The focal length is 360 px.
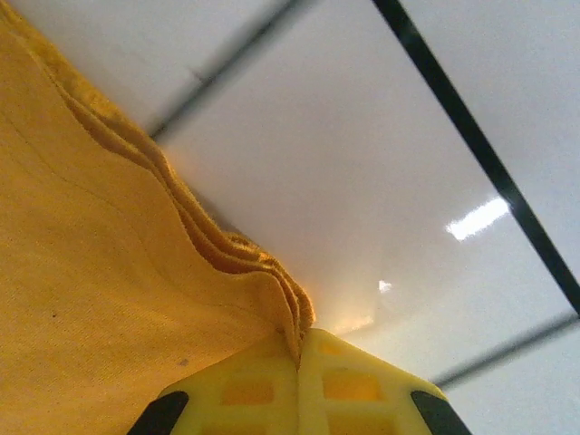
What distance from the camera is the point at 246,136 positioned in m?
0.079

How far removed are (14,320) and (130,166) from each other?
0.167 ft

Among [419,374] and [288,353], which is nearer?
[288,353]

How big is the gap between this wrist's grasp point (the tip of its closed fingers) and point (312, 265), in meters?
0.024

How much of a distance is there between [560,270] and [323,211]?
0.059 m

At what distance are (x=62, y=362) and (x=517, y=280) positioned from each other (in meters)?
0.117

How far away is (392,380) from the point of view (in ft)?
0.219

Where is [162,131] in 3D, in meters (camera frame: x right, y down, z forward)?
(-0.028, -0.020, 0.080)

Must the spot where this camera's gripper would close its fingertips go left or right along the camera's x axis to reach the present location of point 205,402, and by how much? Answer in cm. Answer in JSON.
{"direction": "left", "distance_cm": 1.6}

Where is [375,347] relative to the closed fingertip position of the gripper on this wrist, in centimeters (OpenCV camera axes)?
(2.2, 0.0, 0.5)

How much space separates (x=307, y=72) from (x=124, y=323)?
2.87 inches

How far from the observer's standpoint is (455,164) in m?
0.078

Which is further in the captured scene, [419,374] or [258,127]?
[419,374]

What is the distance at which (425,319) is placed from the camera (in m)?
0.093

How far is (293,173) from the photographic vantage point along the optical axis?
81mm

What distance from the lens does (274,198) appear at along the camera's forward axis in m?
0.084

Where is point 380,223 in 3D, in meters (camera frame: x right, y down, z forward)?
(0.021, 0.000, 0.084)

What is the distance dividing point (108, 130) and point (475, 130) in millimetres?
77

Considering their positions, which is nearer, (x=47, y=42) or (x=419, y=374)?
(x=47, y=42)

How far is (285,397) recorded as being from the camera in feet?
0.202

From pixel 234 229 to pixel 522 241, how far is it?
6.8 centimetres

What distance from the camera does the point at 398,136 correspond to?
76mm

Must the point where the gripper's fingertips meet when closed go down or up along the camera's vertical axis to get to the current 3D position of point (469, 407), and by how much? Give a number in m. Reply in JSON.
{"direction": "down", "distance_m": 0.020}

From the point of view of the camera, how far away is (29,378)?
93mm

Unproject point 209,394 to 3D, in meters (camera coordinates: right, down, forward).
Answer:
(-0.014, 0.031, 0.063)
